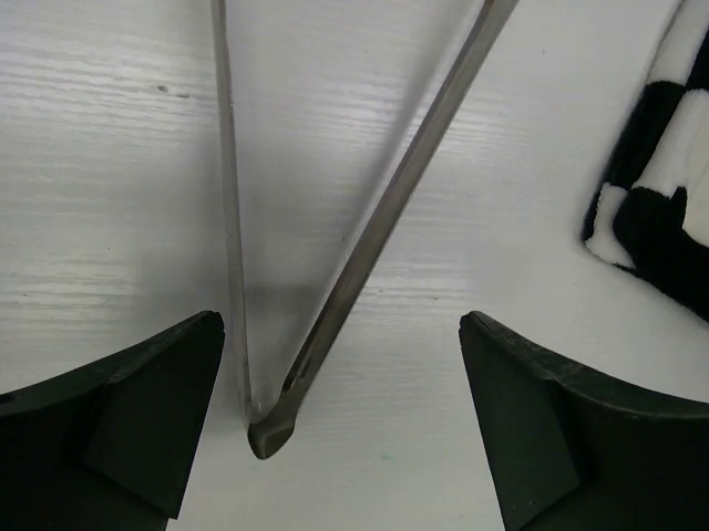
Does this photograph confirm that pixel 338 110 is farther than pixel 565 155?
No

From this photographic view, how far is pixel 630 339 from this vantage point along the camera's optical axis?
0.26 m

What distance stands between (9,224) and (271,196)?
90mm

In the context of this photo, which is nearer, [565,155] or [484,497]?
[565,155]

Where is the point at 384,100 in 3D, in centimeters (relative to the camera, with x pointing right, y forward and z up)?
(1.1, 17.7, 7.0)

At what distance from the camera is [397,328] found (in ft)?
0.68

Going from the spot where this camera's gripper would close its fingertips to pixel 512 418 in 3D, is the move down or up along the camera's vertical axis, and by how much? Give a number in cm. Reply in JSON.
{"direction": "down", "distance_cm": 1.9}

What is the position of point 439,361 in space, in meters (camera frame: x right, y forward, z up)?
(0.041, 0.219, -0.045)

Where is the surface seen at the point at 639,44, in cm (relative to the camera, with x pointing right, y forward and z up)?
(13.7, 20.8, 11.0)

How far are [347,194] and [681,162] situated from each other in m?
0.16

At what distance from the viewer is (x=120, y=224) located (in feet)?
0.52

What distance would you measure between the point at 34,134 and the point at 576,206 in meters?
0.23

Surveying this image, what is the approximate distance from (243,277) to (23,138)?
86 mm

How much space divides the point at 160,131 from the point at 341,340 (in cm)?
11.3

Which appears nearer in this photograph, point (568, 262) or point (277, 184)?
point (277, 184)

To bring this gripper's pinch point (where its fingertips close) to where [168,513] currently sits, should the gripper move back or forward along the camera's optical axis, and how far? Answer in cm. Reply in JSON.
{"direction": "back", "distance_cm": 3.9}

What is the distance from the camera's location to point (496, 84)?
19.1cm

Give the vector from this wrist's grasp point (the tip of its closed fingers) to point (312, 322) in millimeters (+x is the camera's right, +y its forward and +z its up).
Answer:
(-14, 43, -6)

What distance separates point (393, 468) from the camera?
228mm

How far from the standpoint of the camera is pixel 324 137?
17.3cm

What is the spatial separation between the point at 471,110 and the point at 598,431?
15.7 cm

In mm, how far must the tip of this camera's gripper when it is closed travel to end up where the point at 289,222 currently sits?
51

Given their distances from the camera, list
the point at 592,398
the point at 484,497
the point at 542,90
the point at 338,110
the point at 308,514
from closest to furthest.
the point at 592,398
the point at 338,110
the point at 542,90
the point at 308,514
the point at 484,497

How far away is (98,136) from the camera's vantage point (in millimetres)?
149

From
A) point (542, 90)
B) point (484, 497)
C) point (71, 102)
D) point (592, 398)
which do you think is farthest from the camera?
point (484, 497)

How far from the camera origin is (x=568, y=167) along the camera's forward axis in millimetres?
213

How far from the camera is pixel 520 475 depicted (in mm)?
98
